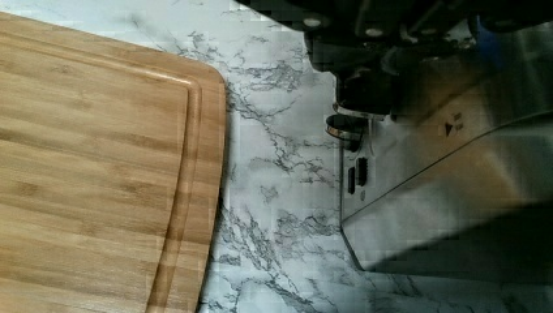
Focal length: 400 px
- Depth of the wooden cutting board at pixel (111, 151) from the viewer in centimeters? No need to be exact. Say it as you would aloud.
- twenty-five centimetres
